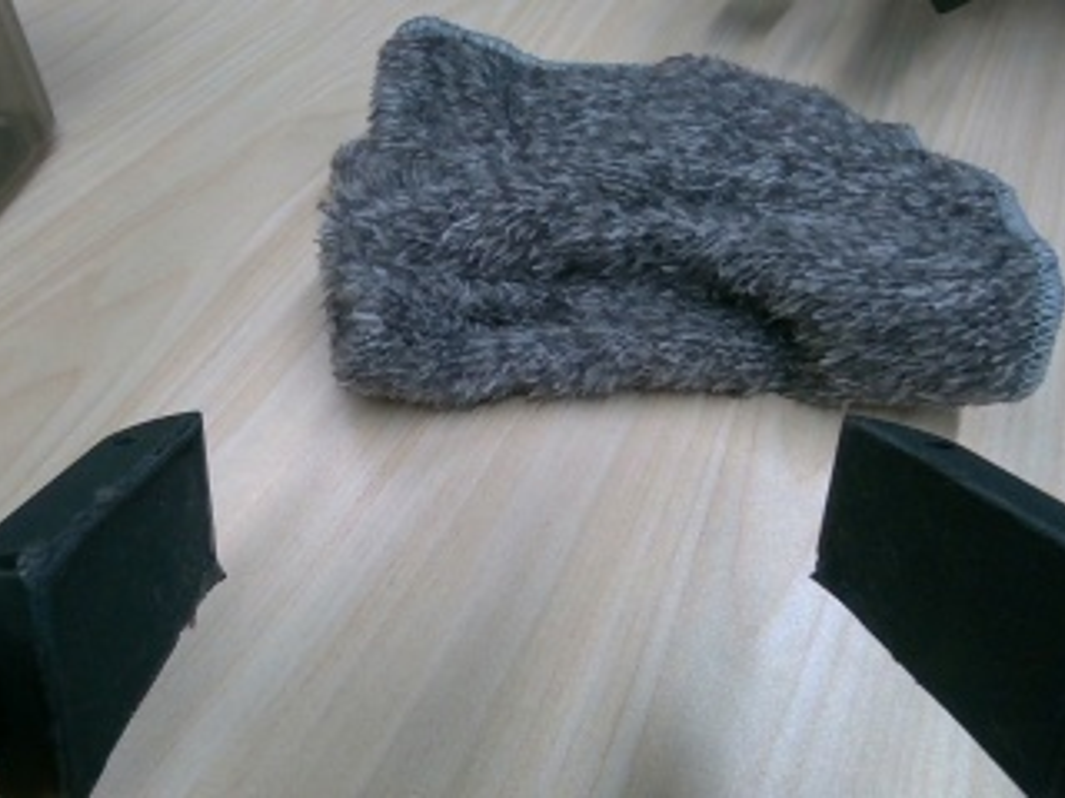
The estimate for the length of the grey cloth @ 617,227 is 15.6cm.
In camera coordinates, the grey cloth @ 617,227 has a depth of 16.8cm.
